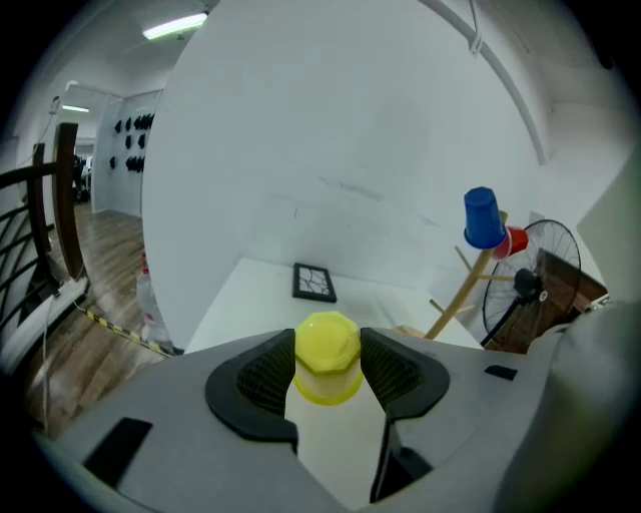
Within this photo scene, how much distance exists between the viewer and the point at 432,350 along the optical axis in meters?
0.061

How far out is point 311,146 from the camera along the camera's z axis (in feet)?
1.148

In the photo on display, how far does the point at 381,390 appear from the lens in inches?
2.97

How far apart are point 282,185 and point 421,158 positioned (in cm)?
45.0

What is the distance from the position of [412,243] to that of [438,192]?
217mm

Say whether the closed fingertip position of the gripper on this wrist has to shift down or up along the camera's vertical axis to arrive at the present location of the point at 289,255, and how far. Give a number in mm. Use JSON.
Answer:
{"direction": "up", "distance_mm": 55}

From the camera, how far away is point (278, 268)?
45.0cm

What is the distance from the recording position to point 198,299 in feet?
1.549

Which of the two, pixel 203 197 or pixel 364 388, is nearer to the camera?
pixel 364 388

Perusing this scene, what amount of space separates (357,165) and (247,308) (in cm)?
45.2

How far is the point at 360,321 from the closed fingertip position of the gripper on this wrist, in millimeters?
271

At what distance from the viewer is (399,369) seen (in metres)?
0.063

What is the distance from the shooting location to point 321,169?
1.247ft

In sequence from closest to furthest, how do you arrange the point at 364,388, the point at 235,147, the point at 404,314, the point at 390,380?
the point at 390,380, the point at 364,388, the point at 235,147, the point at 404,314

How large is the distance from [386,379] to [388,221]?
476 mm

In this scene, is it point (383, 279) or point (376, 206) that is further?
point (383, 279)

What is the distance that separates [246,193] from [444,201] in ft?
2.231

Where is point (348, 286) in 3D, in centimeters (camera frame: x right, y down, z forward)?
(7.7, 9.6, 48.5)

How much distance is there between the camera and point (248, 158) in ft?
1.098

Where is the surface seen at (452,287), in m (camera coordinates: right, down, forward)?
(0.711, 0.170, 0.689)

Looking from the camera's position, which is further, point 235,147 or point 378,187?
point 378,187

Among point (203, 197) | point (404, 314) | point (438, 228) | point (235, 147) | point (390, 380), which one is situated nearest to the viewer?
point (390, 380)

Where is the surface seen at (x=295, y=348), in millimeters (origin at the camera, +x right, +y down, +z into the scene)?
(-22, 71, 105)

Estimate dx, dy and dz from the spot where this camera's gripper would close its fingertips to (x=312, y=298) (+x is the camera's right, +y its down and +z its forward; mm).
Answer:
(-37, 50, 259)

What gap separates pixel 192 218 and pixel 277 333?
48.1 centimetres

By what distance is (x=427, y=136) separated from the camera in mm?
366

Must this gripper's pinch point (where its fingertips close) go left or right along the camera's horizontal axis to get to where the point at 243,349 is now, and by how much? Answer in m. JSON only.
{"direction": "left", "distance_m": 0.052}
